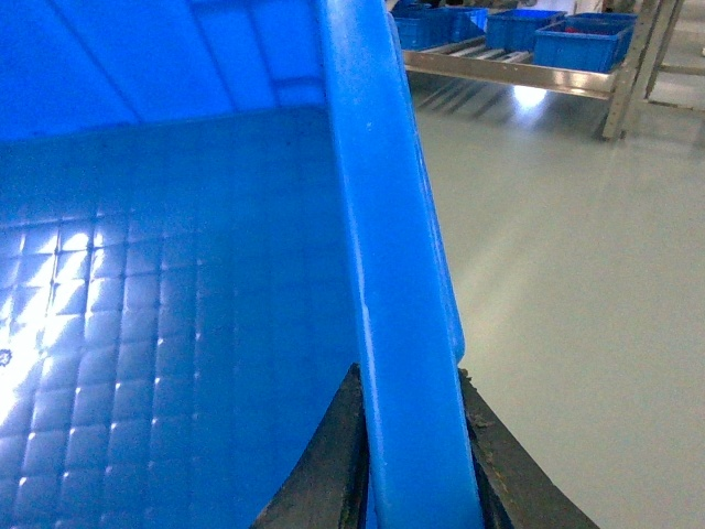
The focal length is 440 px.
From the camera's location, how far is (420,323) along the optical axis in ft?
0.252

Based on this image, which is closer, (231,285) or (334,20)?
(334,20)

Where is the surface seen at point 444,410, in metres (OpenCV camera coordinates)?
(0.014, 0.022, 0.072)

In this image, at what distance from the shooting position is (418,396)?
0.239 feet

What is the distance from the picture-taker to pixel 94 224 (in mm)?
267

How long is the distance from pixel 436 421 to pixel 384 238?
3.3 cm

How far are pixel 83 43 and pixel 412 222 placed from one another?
236 mm

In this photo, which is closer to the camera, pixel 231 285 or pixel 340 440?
pixel 340 440

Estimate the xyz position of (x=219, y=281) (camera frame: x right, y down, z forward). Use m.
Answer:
(-0.080, 0.004, 0.250)

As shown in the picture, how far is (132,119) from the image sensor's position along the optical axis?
285 millimetres

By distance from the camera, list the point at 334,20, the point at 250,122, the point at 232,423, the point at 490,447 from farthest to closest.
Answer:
the point at 250,122, the point at 232,423, the point at 334,20, the point at 490,447

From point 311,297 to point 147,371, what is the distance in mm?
96

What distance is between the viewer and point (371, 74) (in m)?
0.093

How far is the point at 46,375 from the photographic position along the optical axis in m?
0.237

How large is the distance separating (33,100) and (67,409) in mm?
185

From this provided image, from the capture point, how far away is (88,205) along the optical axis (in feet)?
0.889

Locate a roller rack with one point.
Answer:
(507, 66)

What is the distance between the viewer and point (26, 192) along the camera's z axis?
0.277 metres
